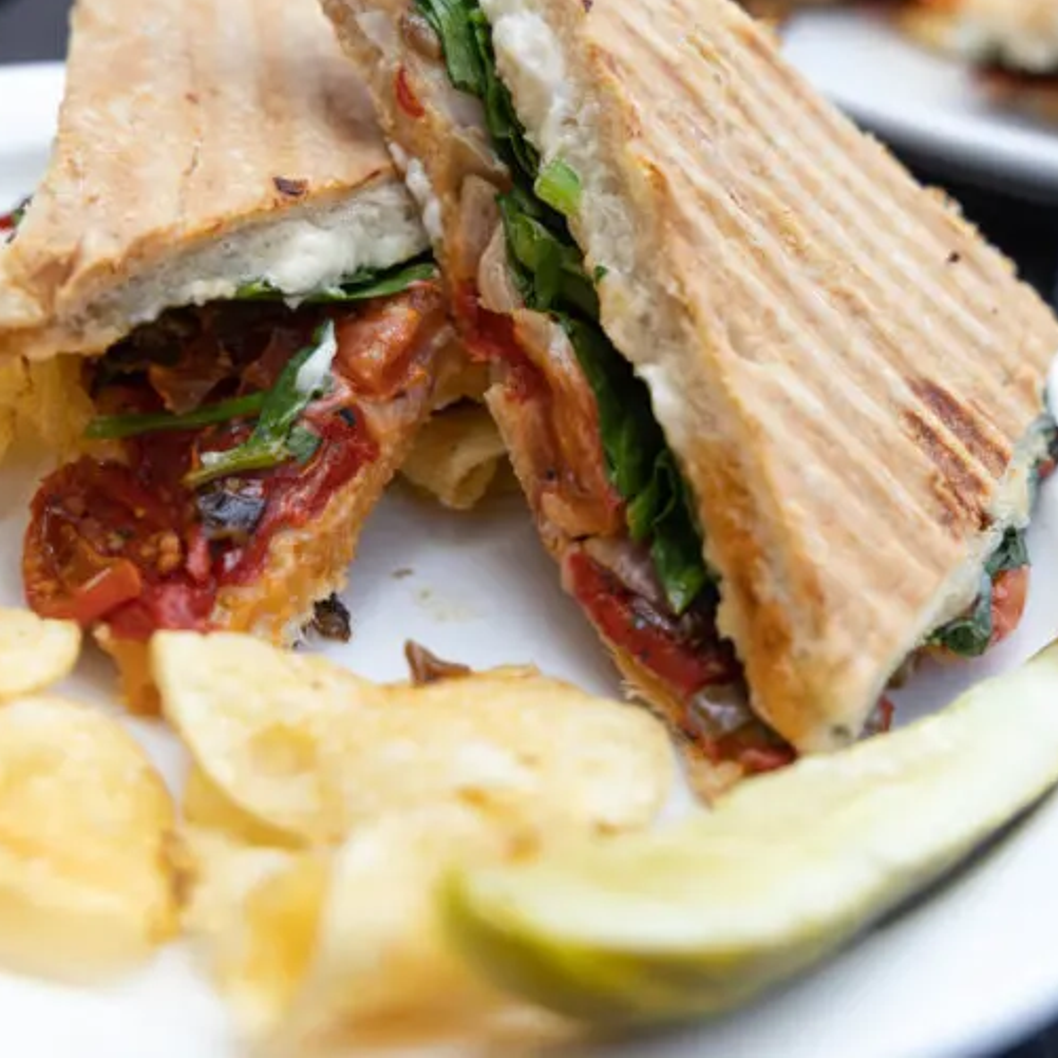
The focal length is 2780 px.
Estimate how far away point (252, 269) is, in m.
0.374
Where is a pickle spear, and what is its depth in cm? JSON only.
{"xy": [780, 858], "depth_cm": 28.6}
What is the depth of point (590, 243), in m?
0.371
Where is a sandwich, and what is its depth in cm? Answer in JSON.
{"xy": [672, 265], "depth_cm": 35.7}
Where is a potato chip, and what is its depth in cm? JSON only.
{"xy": [404, 740], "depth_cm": 30.9}
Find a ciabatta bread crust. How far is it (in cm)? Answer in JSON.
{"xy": [182, 167], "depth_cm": 37.4}
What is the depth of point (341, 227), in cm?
38.6
